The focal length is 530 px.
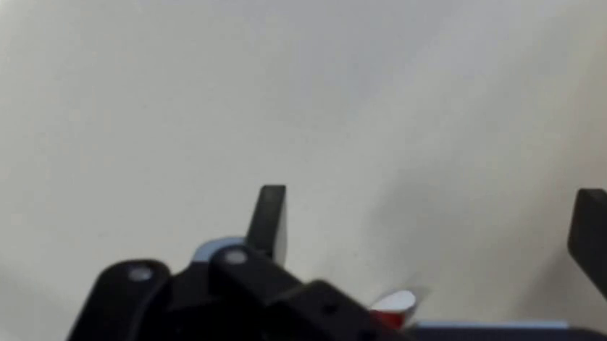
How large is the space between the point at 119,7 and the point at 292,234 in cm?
11.4

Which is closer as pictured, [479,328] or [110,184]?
[479,328]

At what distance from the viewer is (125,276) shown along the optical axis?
10.8cm

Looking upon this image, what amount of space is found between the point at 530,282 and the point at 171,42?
7.19 inches

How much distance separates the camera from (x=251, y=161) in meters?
0.220

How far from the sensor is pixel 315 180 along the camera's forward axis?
0.725 ft

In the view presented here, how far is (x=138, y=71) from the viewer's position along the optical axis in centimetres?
21.4

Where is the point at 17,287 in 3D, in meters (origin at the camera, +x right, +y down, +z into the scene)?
(-0.117, 0.048, 0.226)

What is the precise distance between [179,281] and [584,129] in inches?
7.19

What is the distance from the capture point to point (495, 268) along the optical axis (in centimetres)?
22.8

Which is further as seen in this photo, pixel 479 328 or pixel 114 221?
pixel 114 221

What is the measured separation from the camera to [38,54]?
212mm

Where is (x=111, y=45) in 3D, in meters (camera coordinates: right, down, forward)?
(-0.076, -0.050, 0.212)

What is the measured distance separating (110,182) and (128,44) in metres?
0.056

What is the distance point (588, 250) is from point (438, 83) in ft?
0.307

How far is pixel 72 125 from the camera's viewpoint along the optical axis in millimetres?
217

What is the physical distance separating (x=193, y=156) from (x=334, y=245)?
0.228ft

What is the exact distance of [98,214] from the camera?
0.728ft

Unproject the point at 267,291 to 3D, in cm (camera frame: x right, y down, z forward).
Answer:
(-0.7, 2.3, 10.1)

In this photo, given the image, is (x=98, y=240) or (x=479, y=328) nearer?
(x=479, y=328)

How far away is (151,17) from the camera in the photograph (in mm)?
211
